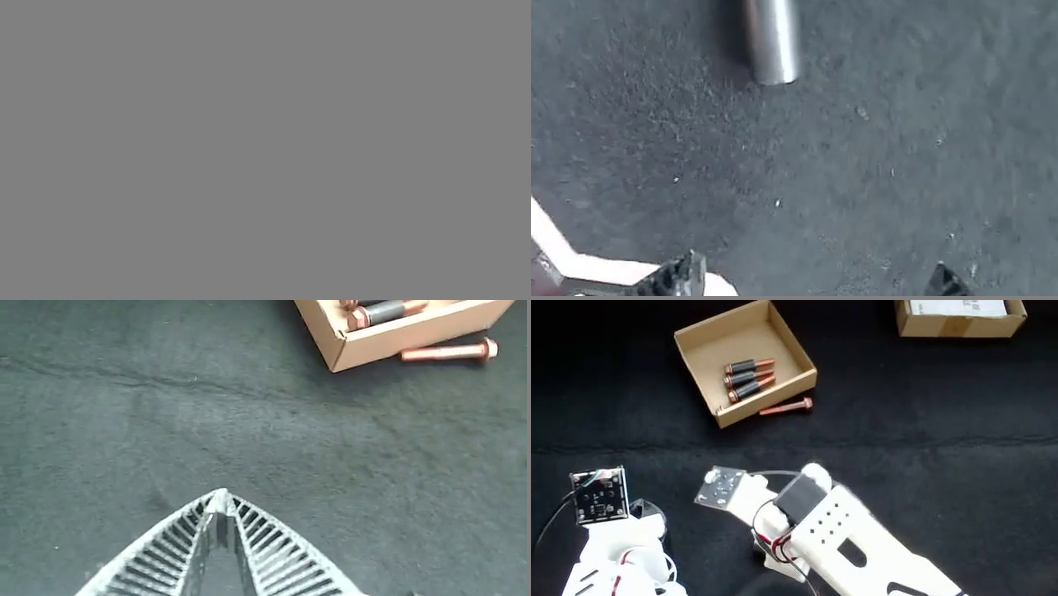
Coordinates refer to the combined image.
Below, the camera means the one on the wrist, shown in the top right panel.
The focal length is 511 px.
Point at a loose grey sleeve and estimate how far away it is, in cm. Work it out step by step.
Position in the image: (771, 22)
Edge pixels: (744, 26), (798, 22)
Size in the image = sqrt((798 - 744)^2 + (26 - 22)^2) = 54 px
Real size: about 1.8 cm
Depth = focal length * real size / size in the image = 511 * 1.8 / 54 = 17.0 cm
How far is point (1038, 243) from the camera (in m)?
0.210
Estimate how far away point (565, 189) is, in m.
0.207
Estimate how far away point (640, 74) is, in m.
0.183
